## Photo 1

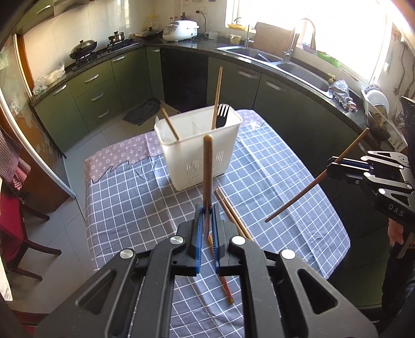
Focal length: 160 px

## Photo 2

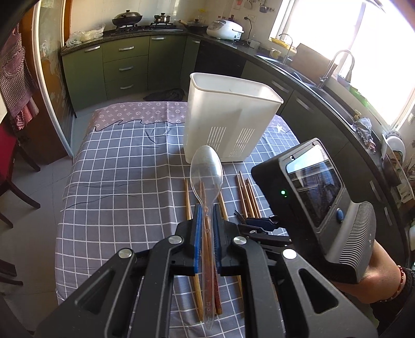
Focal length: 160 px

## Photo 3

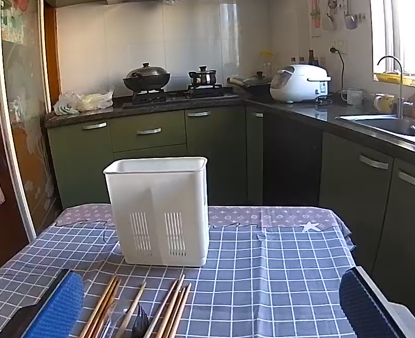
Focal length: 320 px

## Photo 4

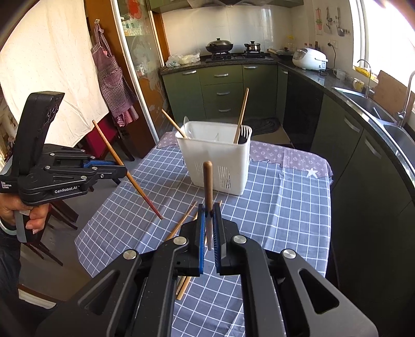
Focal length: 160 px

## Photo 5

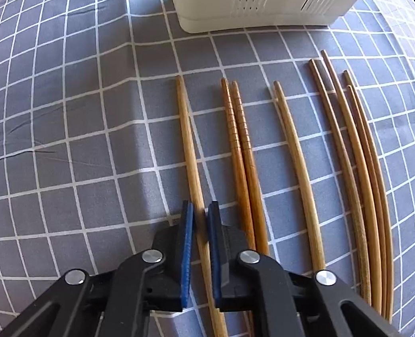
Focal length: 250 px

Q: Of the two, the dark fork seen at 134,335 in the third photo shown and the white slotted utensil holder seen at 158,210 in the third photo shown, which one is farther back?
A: white slotted utensil holder
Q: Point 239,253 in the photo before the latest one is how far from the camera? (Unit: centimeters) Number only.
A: 7.4
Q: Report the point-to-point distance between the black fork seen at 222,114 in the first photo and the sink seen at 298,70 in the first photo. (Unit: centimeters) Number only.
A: 102.8
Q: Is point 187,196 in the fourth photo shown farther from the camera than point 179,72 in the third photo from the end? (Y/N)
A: N.
